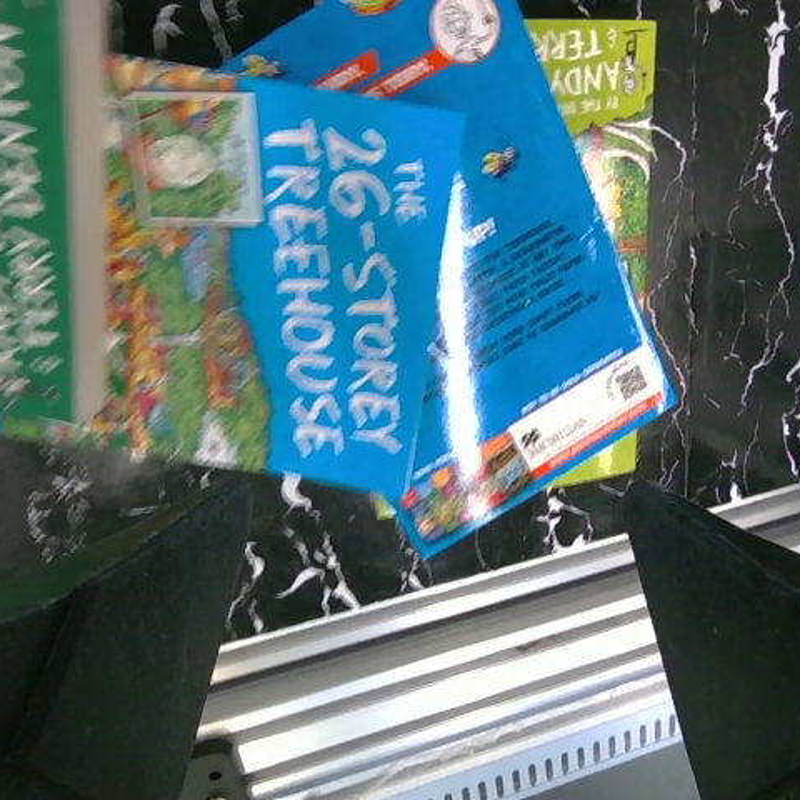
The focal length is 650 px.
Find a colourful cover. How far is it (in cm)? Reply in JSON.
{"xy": [279, 209], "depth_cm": 20.4}
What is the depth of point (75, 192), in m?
0.185
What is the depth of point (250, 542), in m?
0.302
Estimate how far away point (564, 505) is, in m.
0.345
